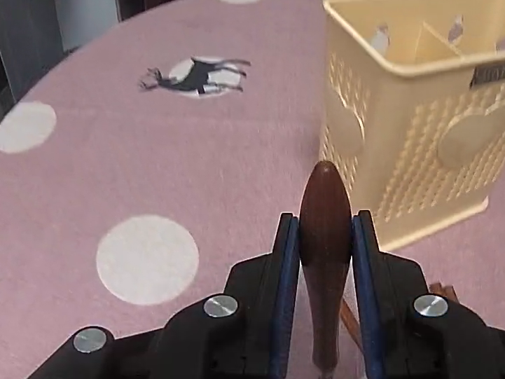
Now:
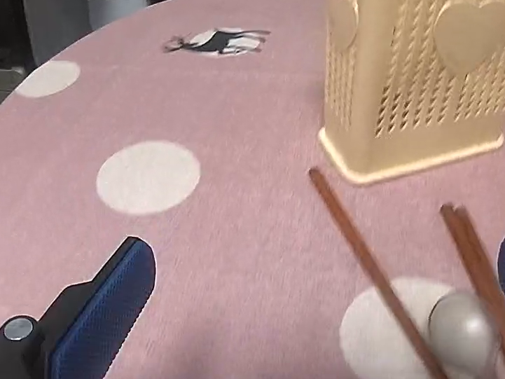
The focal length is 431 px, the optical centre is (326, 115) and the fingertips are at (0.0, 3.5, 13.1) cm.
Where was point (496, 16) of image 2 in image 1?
[500, 116]
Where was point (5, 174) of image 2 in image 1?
[0, 254]
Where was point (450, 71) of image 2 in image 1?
[447, 167]
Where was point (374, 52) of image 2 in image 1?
[378, 169]
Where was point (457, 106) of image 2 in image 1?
[450, 188]
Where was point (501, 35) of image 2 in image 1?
[501, 127]
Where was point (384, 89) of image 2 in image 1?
[385, 192]
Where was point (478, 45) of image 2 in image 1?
[478, 139]
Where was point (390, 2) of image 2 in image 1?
[399, 128]
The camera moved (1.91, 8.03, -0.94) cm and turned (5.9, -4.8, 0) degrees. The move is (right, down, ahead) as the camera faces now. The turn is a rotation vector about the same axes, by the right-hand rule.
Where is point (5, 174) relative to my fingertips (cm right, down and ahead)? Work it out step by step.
In image 1: (0, 254)
Lens distortion: too large to triangulate
Depth ≈ 24.2 cm
Right of the camera ≈ -22.9 cm
Down from the camera ≈ 4.2 cm
From the fingertips = (right, down, depth) − fingertips = (-22.9, 4.2, 24.2) − (0.0, 3.5, 13.1) = (-22.9, 0.7, 11.1) cm
If I closed now, would that point be between the fingertips? no
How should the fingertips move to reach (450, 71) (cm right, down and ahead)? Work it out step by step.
In image 1: (447, 167)
Lens distortion: small
Without the rotation = (447, 167) rotated by (-5.9, 4.8, 0) degrees = (490, 215)
Parallax in y = 215 − 71 = 144 px
Pixels from centre = 215 − 115 = 100 px
Depth = (focal length × move down − pixels from centre × move ahead) ÷ parallax = (431 × 8.03 − 100 × (-0.94)) ÷ 144 = (3460.93 − (-94)) ÷ 144 = 3554.93 ÷ 144 = 24.7 cm
Right of the camera ≈ 7.3 cm
Down from the camera ≈ -2.6 cm
From the fingertips = (right, down, depth) − fingertips = (7.3, -2.6, 24.7) − (0.0, 3.5, 13.1) = (7.3, -6.1, 11.6) cm
If I closed now, would that point be between the fingertips? no
